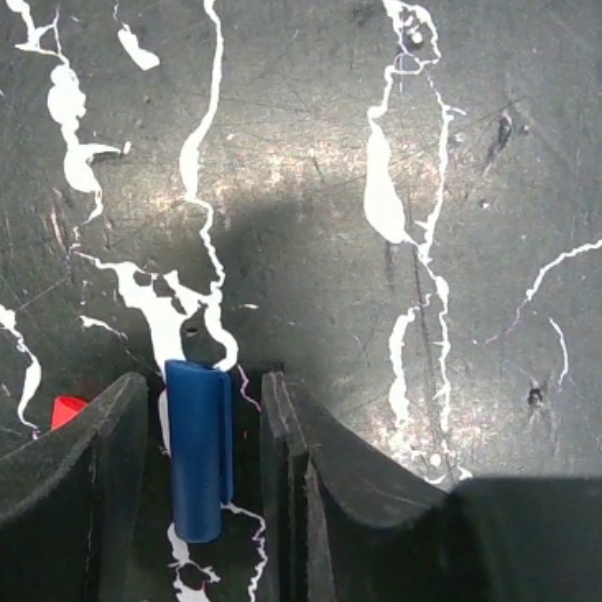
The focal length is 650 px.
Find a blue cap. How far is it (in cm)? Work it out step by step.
Pixel: (198, 388)
Endpoints: (197, 363), (201, 541)
Span in pixels = sqrt((201 - 197)**2 + (541 - 363)**2) = 178 px
Actual span ~ 4.1 cm
Distance = focal length * actual span / span in pixels = 650 * 4.1 / 178 = 15.0 cm
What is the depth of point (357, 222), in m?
0.15
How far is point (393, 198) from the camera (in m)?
0.15
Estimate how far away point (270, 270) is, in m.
0.15
